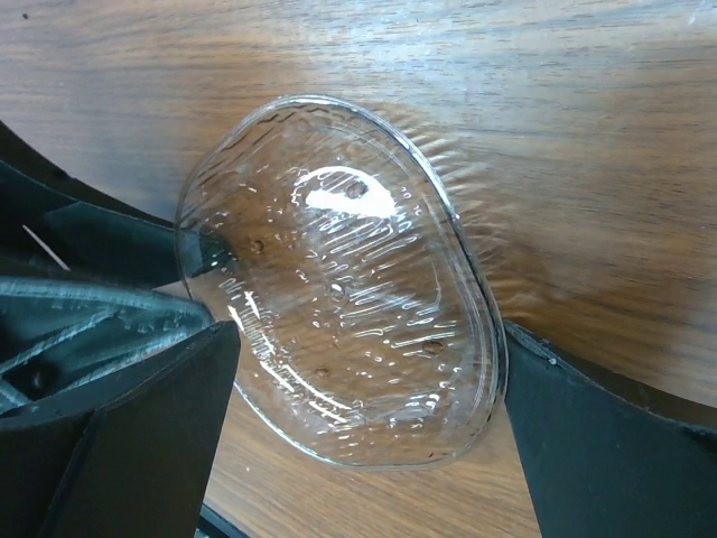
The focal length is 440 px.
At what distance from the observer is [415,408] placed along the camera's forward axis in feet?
0.589

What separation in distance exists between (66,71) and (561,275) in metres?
0.278

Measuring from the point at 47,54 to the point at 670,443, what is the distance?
1.080 feet

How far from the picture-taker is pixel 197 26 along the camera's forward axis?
0.591ft

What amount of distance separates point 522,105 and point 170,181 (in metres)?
0.176

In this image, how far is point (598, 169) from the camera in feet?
0.390

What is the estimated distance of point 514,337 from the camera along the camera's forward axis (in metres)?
0.128

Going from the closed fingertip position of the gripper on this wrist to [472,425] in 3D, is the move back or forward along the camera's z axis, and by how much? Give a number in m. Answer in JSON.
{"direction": "forward", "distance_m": 0.020}

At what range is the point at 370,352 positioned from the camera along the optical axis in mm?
181

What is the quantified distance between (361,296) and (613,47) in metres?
0.112

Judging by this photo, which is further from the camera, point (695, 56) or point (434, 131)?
point (434, 131)

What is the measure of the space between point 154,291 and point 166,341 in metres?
0.024

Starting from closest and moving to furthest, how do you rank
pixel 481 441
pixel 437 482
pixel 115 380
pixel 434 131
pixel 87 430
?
1. pixel 87 430
2. pixel 115 380
3. pixel 434 131
4. pixel 481 441
5. pixel 437 482

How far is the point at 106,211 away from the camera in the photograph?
0.619 feet

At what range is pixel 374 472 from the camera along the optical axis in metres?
0.213

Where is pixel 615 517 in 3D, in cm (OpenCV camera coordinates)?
(4.4, 4.2, 7.7)

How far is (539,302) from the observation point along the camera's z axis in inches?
5.52

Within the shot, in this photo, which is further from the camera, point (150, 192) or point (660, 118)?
point (150, 192)

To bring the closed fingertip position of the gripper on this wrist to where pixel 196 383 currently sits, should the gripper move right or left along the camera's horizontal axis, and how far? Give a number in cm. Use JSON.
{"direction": "left", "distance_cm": 4.3}

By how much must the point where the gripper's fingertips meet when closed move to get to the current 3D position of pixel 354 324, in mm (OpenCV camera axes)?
(-4, 2, 31)

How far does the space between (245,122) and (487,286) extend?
0.117m

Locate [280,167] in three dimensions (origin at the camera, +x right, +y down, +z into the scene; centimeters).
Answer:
(-3.4, -4.3, 17.3)

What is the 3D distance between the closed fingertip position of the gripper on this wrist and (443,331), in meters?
0.031

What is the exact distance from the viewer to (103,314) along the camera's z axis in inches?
6.69

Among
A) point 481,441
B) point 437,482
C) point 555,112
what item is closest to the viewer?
point 555,112

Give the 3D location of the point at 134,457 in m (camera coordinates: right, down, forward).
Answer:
(-0.045, 0.035, 0.084)
